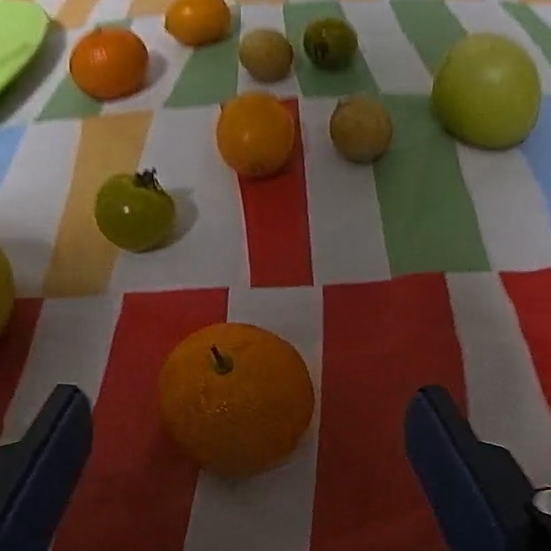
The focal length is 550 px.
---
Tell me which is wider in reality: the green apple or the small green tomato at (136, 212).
The green apple.
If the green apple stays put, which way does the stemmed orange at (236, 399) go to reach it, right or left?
Right.
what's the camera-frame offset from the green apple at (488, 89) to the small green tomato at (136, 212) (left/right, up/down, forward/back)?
13.5 cm left / 5.1 cm down / 1.0 cm back.
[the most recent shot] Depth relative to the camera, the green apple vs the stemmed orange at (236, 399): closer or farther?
Farther.
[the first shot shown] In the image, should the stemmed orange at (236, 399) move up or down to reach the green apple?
Up.
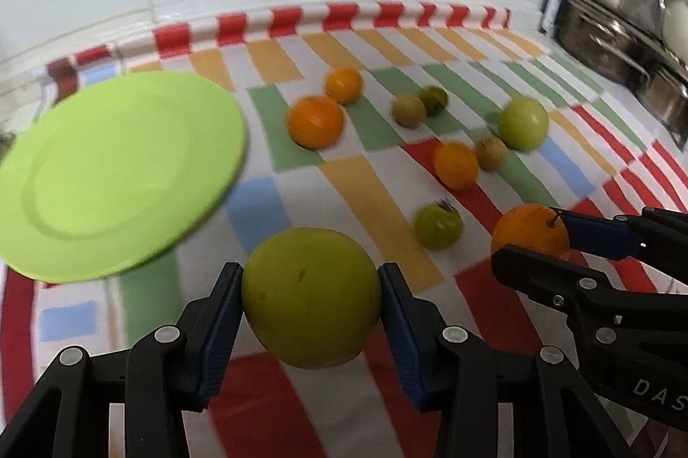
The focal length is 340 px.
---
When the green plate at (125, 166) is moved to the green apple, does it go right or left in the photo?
Right.
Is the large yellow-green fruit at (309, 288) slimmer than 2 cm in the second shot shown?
No.
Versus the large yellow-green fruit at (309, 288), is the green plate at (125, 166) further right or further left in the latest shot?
Left.
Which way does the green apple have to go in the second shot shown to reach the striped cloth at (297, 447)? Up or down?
Down.
